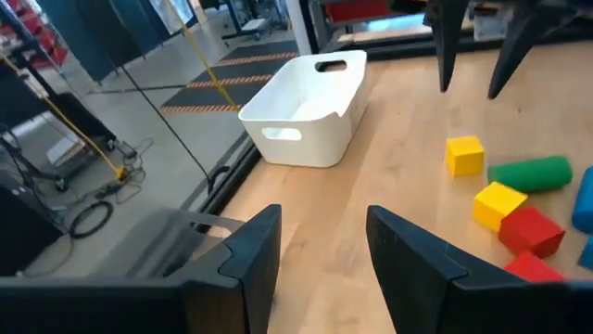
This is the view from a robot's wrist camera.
Which way, right or left, must a person slide the green cylinder near column 534, row 175 in this image to put it in line with the gripper? -> left
In this image, should the gripper shift left or right to widen the gap between itself and the yellow cube near column 498, row 199? -> left
In the direction the gripper is pointing, would moving 30 centimetres take the fingertips beyond the green cylinder near column 534, row 175? True or false? -> true
